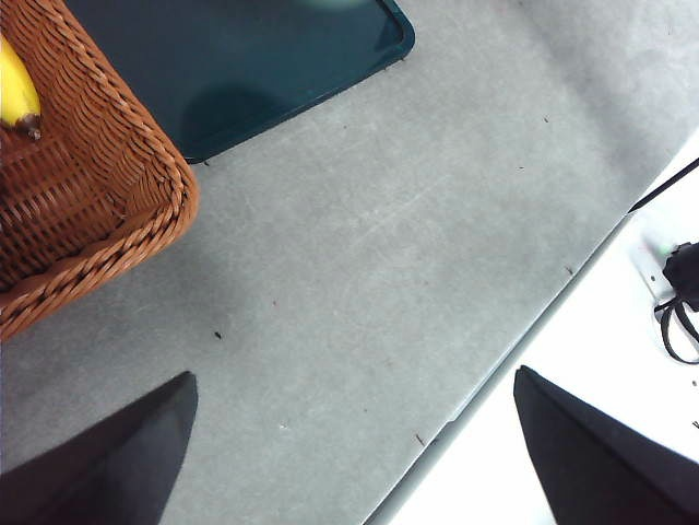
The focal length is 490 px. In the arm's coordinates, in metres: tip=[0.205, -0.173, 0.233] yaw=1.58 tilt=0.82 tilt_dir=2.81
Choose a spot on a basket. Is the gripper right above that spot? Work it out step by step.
Basket: at (101, 194)
Spot straight below the gripper: (244, 439)
Gap right in the picture ~ -0.103 m
Gap up in the picture ~ 0.142 m
Picture right, in the arm's axes = (cos(yaw), sin(yaw)) = (cos(1.58), sin(1.58)) = (-0.009, 1.000)
Picture up, in the arm's axes = (-sin(yaw), cos(yaw)) = (-1.000, -0.009)
Move = gap right * picture right + gap up * picture up = -0.103 * (-0.009, 1.000) + 0.142 * (-1.000, -0.009) = (-0.141, -0.104) m
New position = tip + move = (0.205, -0.173) + (-0.141, -0.104) = (0.064, -0.277) m
Distance to move = sqrt((-0.141)**2 + (-0.104)**2) = 0.175 m
Lined up (within 0.02 m)? 0.175 >= 0.02, so no
